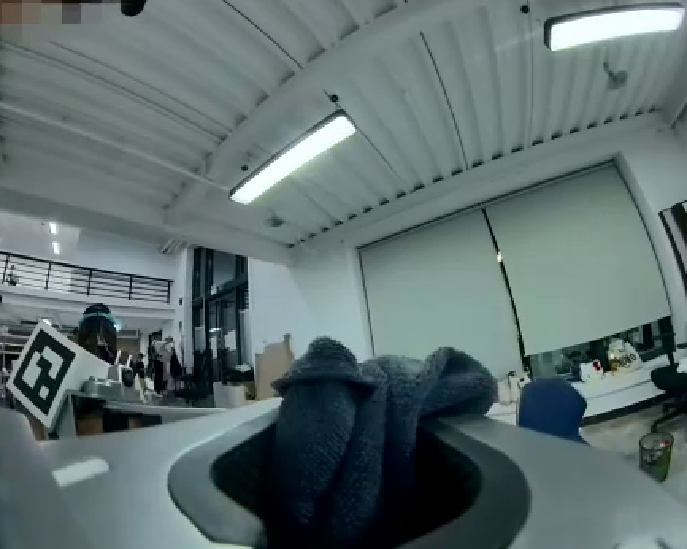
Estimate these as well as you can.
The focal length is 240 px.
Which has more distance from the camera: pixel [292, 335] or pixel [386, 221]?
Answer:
pixel [292, 335]
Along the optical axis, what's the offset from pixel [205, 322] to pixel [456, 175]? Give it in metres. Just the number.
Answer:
-3.53
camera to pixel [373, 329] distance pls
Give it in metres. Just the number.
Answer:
3.29
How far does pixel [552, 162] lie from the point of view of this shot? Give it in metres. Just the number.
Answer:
2.00
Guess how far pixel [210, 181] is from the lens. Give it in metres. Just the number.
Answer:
1.90
